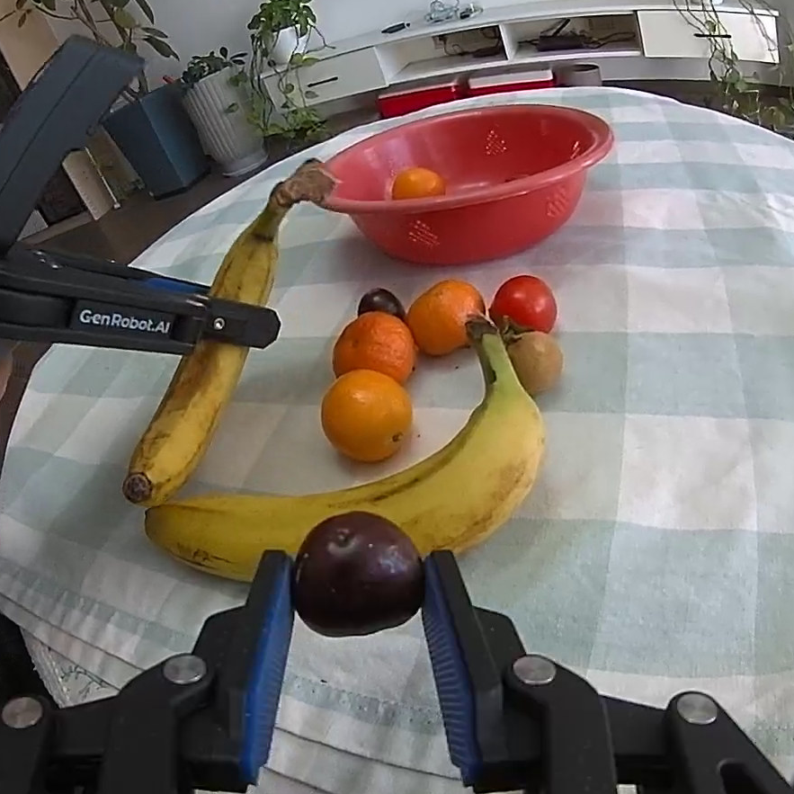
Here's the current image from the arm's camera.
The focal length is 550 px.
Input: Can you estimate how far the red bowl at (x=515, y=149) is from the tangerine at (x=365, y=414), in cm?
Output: ~26.8 cm
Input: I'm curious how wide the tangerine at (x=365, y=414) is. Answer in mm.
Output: ~36 mm
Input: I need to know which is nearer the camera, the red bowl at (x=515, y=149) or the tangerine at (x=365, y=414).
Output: the tangerine
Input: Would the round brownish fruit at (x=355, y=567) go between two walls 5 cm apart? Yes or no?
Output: yes
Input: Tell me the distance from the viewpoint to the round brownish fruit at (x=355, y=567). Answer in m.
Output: ~0.106 m
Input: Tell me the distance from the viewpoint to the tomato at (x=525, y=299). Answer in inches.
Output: ~9.1 in
